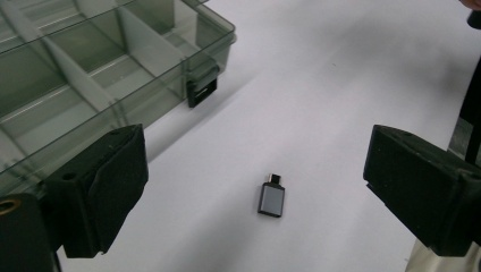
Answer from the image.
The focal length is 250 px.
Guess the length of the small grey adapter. My estimate is 2.6 centimeters.
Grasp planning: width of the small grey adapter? 1.5 centimeters, roughly.
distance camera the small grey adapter The small grey adapter sits about 15.1 centimeters away.
